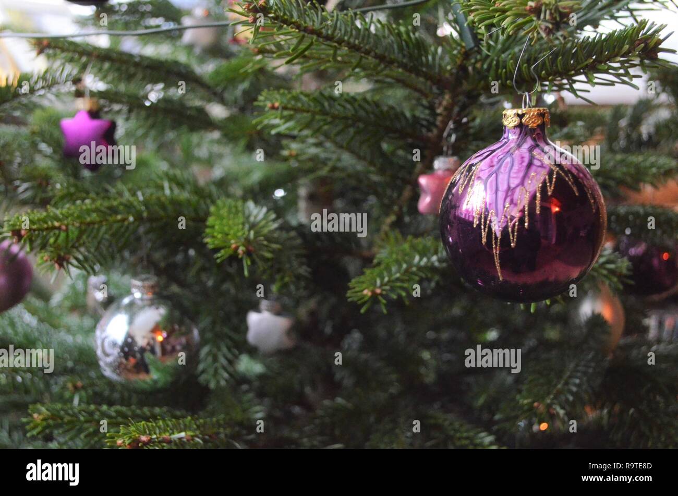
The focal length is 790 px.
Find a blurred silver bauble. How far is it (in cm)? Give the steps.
Pixel: (144, 339)
Edge pixels: (132, 280), (159, 388)
Size in pixels = sqrt((159 - 132)^2 + (388 - 280)^2) = 111 px
True size ≈ 6.0 cm
Distance from the camera = focal length * true size / size in pixels = 790 * 6.0 / 111 = 42.7 cm
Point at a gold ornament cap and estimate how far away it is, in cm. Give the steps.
Pixel: (526, 117)
Edge pixels: (501, 118), (549, 116)
Size in pixels = sqrt((549 - 501)^2 + (118 - 116)^2) = 48 px
True size ≈ 2.0 cm
Distance from the camera = focal length * true size / size in pixels = 790 * 2.0 / 48 = 32.9 cm
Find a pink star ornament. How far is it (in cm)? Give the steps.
Pixel: (87, 137)
Edge pixels: (68, 156), (104, 119)
Size in pixels = sqrt((104 - 68)^2 + (156 - 119)^2) = 52 px
True size ≈ 3.1 cm
Distance from the camera = focal length * true size / size in pixels = 790 * 3.1 / 52 = 47.1 cm
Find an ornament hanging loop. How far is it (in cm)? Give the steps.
Pixel: (531, 70)
Edge pixels: (524, 108), (529, 38)
Size in pixels = sqrt((529 - 524)^2 + (108 - 38)^2) = 70 px
True size ≈ 3.0 cm
Distance from the camera = focal length * true size / size in pixels = 790 * 3.0 / 70 = 33.9 cm
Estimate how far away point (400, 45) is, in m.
0.364
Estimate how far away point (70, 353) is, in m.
0.497
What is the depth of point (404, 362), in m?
0.504
